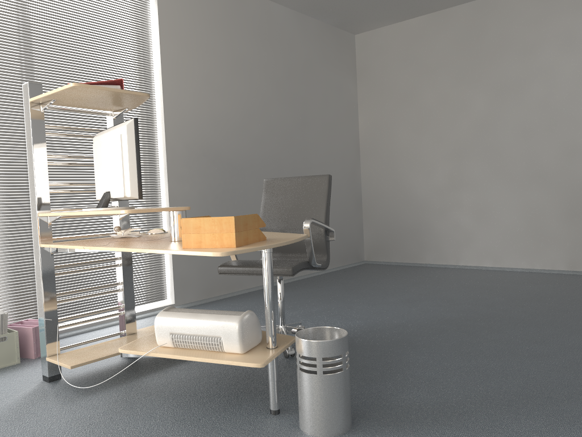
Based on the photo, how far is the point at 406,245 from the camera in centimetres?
630

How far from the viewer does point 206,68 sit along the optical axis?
4625 mm

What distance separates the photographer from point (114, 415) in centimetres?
219

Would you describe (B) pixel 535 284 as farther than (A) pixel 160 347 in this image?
Yes

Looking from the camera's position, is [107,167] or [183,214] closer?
[183,214]

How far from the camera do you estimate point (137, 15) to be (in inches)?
163

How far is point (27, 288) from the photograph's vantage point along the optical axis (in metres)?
3.46

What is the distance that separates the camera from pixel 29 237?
11.4 feet

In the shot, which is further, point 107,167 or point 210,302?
point 210,302

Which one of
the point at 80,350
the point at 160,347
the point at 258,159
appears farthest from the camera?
the point at 258,159

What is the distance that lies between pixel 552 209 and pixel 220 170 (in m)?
3.42

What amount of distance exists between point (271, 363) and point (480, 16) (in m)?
4.96

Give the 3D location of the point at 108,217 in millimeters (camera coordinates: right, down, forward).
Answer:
(-1421, -7, 3931)

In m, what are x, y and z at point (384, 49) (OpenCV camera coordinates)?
(1.17, -2.12, 6.33)

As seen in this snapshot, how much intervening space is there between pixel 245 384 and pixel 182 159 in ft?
8.02

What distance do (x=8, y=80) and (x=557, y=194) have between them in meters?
5.01

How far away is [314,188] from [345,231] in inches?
124

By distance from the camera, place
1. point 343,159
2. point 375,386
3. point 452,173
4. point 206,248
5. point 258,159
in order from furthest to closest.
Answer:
point 343,159, point 452,173, point 258,159, point 375,386, point 206,248

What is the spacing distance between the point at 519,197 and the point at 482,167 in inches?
20.6

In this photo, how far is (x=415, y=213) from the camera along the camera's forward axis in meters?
6.20

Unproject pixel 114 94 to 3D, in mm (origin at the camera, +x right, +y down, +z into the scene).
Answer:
(-874, -612, 2496)

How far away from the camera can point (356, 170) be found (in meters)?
6.58

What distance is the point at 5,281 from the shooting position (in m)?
3.35
